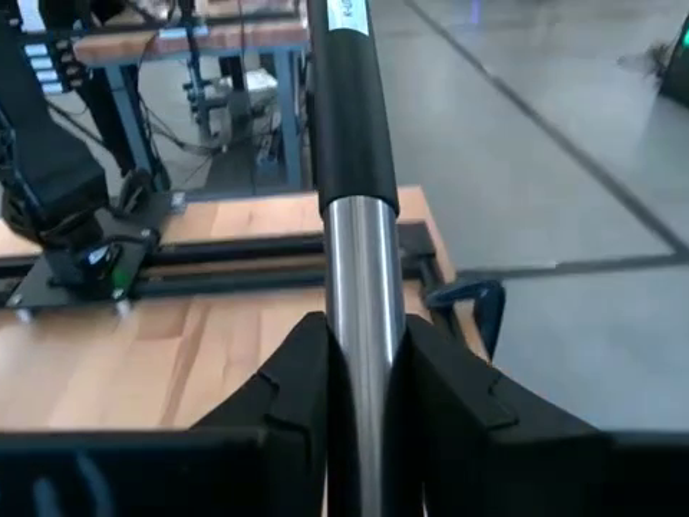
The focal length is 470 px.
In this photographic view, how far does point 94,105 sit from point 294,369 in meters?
1.979

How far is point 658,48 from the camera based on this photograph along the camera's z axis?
3458 millimetres

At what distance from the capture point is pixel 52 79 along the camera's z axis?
1588 millimetres

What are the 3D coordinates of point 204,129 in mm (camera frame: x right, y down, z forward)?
(-778, -714, 2548)

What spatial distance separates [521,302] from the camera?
162.1cm

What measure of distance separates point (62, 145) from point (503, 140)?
8.284 feet

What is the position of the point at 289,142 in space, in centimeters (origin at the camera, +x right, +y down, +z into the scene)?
(-21.4, -44.4, 178.3)

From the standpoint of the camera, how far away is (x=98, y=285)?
0.472m

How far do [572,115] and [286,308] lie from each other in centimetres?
287.2

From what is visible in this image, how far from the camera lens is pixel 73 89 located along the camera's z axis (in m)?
1.632

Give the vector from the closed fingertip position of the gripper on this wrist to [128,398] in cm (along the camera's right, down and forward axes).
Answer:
(-19.1, 10.2, 28.1)

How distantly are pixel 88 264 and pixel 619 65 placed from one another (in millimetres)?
4004

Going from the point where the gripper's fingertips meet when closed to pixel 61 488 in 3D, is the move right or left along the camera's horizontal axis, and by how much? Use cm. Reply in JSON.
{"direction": "left", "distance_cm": 2.7}

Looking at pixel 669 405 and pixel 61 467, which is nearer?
pixel 61 467

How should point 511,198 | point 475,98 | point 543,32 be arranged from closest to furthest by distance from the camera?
point 511,198 < point 475,98 < point 543,32

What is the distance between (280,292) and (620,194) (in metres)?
2.121

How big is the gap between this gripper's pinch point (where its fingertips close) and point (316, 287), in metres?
0.383

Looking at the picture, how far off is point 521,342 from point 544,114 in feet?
6.177

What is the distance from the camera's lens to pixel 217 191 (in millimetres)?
1860

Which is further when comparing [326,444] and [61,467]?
[326,444]

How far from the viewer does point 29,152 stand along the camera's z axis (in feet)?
1.248

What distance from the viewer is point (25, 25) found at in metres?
1.536

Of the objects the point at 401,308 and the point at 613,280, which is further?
the point at 613,280

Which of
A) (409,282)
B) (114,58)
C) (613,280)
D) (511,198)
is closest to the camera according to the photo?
(409,282)

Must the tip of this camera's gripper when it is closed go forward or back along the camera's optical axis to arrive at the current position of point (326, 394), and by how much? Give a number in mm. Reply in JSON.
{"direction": "back", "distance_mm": 29}

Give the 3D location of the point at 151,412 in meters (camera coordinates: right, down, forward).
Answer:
(-0.160, 0.128, 0.378)

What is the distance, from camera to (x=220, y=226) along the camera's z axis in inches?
23.24
